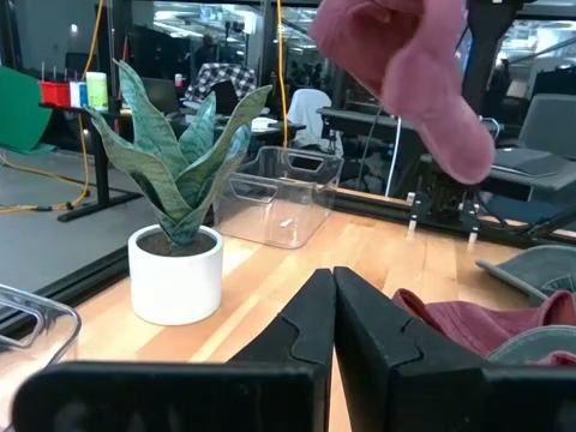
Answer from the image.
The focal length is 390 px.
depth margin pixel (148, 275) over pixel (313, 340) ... 313 millimetres
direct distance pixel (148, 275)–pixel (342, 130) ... 972 millimetres
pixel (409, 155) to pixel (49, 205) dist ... 2785 millimetres
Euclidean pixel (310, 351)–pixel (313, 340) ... 3 millimetres
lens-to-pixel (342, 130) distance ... 1237 millimetres
